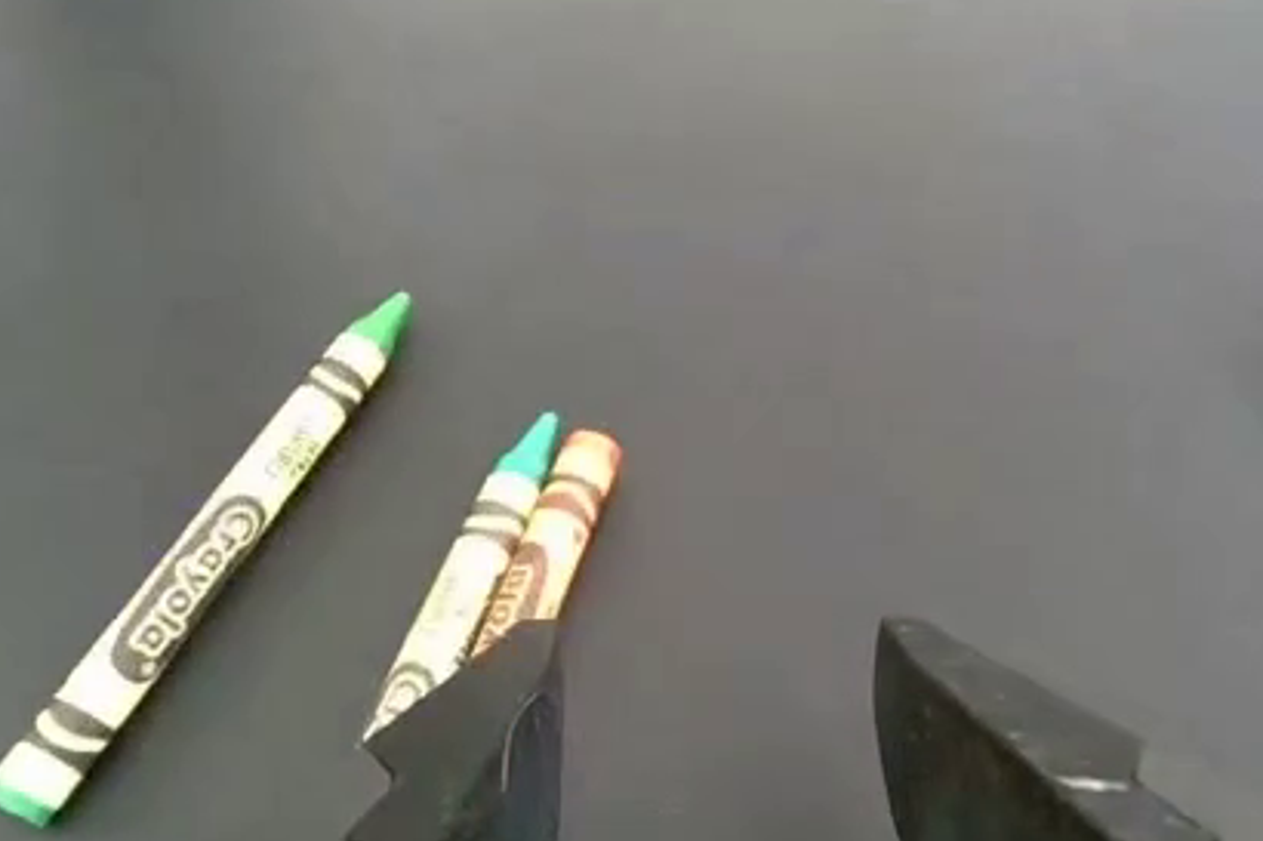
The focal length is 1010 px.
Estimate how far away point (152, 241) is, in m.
0.173
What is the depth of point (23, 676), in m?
0.132
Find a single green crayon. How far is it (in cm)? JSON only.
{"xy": [207, 574], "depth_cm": 13.3}
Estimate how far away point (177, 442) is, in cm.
15.2
